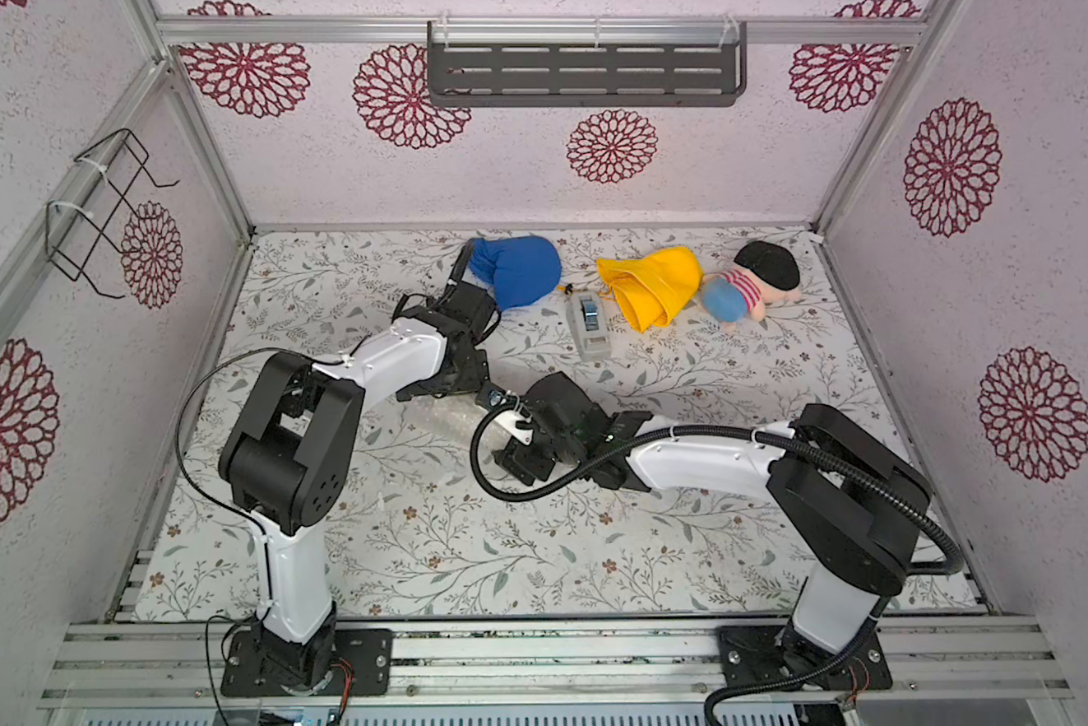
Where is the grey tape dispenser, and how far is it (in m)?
(590, 308), 1.040 m
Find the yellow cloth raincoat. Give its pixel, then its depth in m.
(650, 287), 1.045 m
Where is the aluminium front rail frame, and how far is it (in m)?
(442, 662), 0.772 m
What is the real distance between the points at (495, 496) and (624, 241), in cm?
67.0
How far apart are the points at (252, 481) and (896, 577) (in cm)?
51.6
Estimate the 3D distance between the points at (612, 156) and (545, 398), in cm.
62.4
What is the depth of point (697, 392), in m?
1.006
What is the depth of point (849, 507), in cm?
47.1
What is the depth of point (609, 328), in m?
1.083
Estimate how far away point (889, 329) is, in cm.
108.4
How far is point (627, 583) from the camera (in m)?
0.819
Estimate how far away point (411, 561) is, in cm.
83.7
